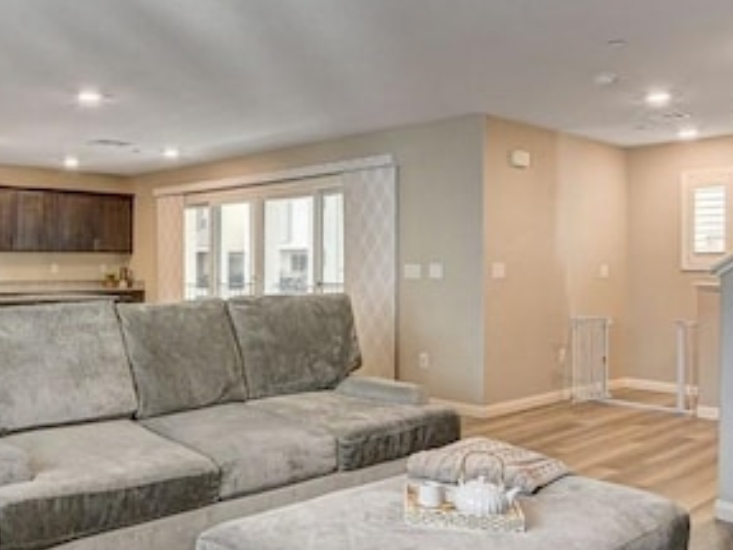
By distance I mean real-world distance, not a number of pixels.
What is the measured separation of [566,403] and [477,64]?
337 cm

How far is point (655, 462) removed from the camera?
476cm

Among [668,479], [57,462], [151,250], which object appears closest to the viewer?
[57,462]

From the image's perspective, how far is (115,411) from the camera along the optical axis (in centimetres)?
313

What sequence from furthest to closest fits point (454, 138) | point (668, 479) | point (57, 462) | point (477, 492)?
1. point (454, 138)
2. point (668, 479)
3. point (57, 462)
4. point (477, 492)

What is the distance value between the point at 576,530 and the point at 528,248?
4417 millimetres

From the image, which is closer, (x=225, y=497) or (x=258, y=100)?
(x=225, y=497)

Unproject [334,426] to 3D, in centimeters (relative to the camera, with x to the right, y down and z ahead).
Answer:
(-17, 70, 333)

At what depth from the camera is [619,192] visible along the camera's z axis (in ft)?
24.7

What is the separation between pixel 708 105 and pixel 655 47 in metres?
1.75

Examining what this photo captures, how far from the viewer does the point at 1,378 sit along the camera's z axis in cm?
280

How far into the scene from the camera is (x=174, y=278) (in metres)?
8.56

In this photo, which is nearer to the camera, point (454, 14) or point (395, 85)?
point (454, 14)

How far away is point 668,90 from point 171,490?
4.23m

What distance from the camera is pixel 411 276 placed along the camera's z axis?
6279 millimetres

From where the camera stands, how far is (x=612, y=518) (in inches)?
84.1

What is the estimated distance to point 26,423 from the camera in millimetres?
2797

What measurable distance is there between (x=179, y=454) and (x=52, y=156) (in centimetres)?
579

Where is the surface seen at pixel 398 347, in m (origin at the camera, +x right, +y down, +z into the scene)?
(0.23, 0.63, 6.39)

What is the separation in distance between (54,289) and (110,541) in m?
6.93

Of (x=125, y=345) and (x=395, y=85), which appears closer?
(x=125, y=345)

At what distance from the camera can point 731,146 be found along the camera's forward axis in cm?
693

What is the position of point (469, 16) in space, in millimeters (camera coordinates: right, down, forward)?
(463, -1236, 3533)
